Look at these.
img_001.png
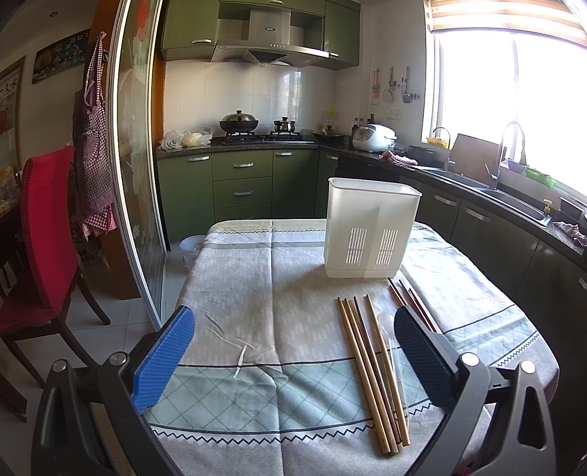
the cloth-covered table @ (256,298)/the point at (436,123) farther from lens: the point at (436,123)
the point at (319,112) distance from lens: 7.6 ft
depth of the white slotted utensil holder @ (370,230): 1.2 ft
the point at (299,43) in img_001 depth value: 6.1 ft
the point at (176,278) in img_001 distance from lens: 4.9 ft
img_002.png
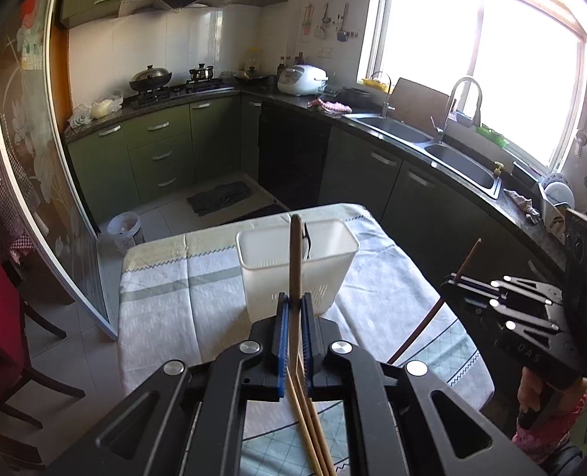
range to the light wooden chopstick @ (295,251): 0.4 ft
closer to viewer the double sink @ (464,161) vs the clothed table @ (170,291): the clothed table
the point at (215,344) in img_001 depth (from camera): 0.9 ft
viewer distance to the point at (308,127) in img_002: 3.9 ft
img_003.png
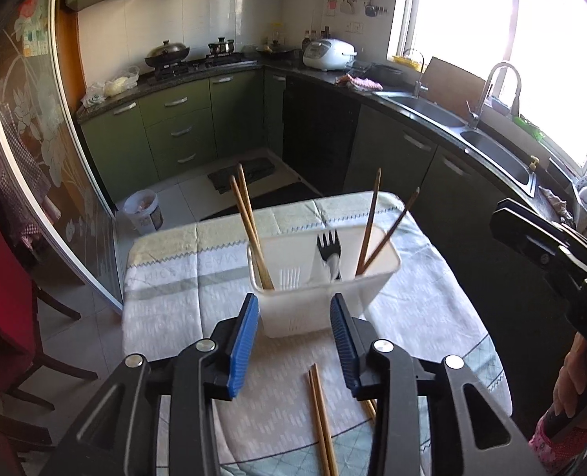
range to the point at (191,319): 1.1 ft
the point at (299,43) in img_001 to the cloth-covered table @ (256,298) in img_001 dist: 8.4 ft
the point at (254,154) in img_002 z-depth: 5.7 ft
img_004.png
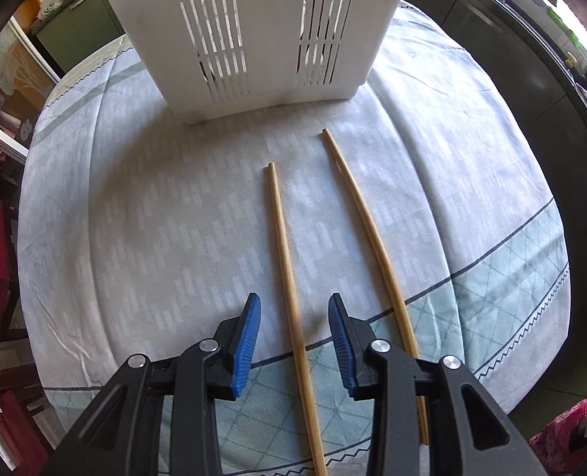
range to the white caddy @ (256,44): 0.3 ft
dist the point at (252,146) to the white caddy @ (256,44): 0.2 ft
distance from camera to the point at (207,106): 0.4 ft
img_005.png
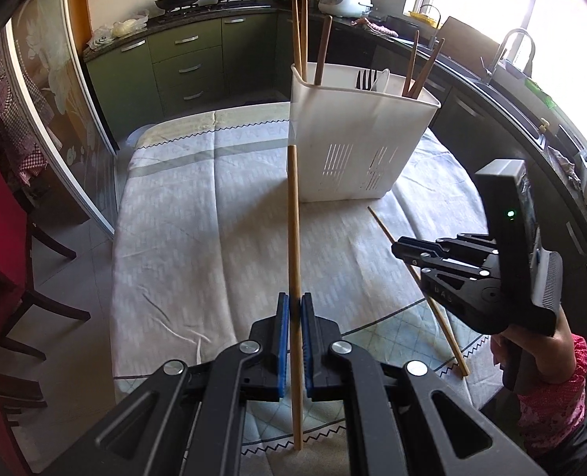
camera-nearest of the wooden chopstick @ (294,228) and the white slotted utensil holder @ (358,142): the wooden chopstick
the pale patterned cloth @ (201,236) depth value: 0.9 ft
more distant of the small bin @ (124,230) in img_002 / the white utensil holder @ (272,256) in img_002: the small bin
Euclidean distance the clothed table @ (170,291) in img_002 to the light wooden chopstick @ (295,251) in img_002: 1.2 ft
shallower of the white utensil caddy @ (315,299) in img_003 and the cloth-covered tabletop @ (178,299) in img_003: the white utensil caddy
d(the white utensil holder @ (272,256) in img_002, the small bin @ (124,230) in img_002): 4.8 ft
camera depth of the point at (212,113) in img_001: 6.3 ft
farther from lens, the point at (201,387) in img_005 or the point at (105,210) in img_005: the point at (105,210) in img_005
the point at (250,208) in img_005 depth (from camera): 0.9 ft
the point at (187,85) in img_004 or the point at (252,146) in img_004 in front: the point at (187,85) in img_004
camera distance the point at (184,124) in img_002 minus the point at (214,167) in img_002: -1.3 ft
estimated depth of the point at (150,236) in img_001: 4.0 ft
